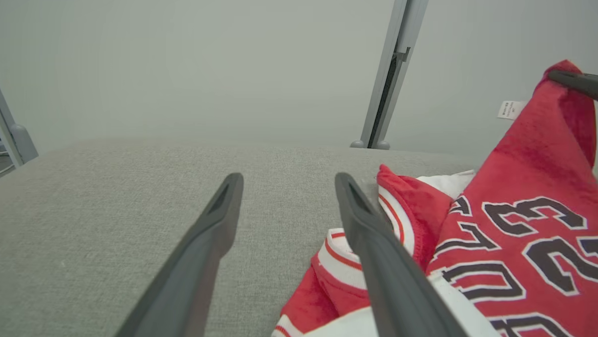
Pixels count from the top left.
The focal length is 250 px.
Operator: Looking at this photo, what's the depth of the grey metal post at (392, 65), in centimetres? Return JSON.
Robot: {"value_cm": 64.4}
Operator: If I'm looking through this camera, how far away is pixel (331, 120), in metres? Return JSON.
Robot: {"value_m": 0.690}
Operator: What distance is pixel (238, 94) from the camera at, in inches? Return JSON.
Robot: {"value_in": 25.2}
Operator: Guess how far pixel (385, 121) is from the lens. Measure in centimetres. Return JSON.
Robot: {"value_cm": 71.5}
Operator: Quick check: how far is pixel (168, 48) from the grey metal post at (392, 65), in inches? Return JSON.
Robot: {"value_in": 22.4}
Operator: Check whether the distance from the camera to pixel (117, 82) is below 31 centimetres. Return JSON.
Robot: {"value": false}
